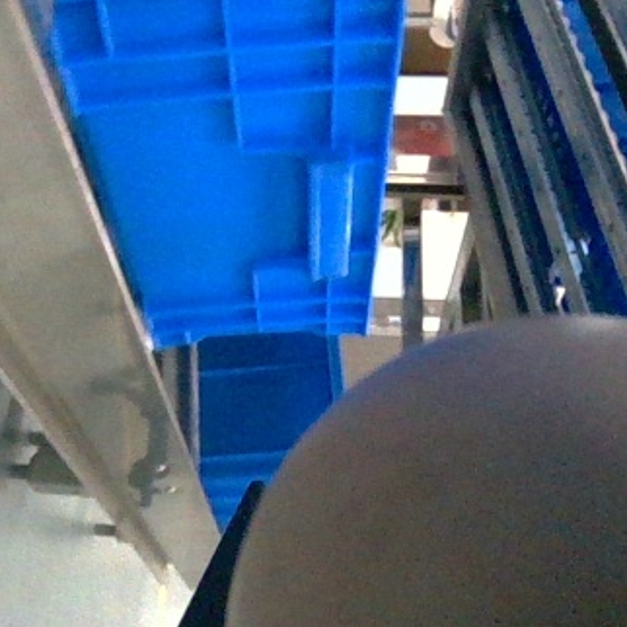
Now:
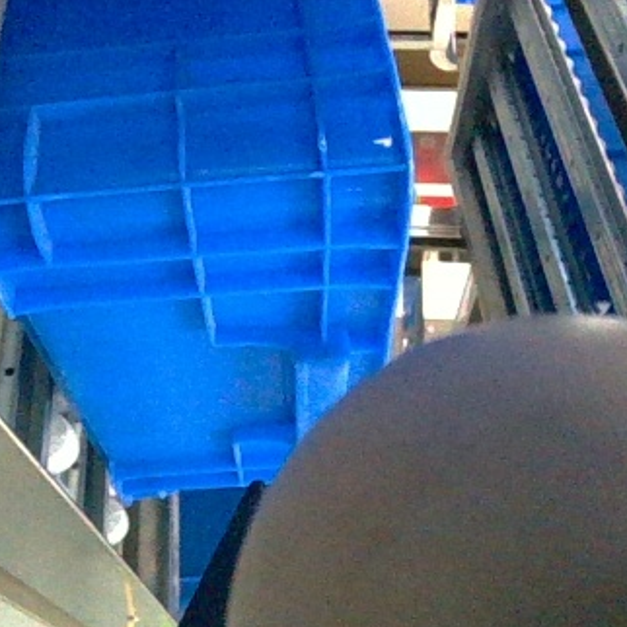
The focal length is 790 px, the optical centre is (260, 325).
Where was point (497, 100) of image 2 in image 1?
[492, 47]
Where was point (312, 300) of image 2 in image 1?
[323, 107]
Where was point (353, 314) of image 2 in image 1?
[357, 120]
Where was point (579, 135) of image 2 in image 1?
[568, 71]
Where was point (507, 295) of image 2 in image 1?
[502, 233]
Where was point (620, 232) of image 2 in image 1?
[605, 159]
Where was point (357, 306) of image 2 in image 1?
[360, 110]
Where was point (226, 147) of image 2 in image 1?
out of view
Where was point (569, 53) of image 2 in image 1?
out of view
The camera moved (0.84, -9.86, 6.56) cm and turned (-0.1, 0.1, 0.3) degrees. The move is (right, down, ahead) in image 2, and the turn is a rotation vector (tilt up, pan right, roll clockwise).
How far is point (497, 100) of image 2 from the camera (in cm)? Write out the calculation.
Match in image 1: (492, 47)
Lens distortion: small
Corrected for the turn = (492, 47) rotated by (0.1, -0.1, -0.3) degrees = (489, 44)
Disparity in y = 44 - 100 = -56 px
Pixels from centre = 44 - 325 = -281 px
Depth = (focal length * move down - pixels from centre * move ahead) / disparity = (790 * (-9.86) - (-281) * 6.56) / (-56) = (-7789.4 - (-1843.36)) / (-56) = -5946.04 / (-56) = 106.2 cm
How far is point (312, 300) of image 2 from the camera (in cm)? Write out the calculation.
Match in image 1: (323, 107)
Lens distortion: small
Corrected for the turn = (323, 107) rotated by (0.1, -0.1, -0.3) degrees = (320, 105)
Disparity in y = 105 - 300 = -195 px
Pixels from centre = 105 - 325 = -220 px
Depth = (focal length * move down - pixels from centre * move ahead) / disparity = (790 * (-9.86) - (-220) * 6.56) / (-195) = (-7789.4 - (-1443.2)) / (-195) = -6346.2 / (-195) = 32.5 cm
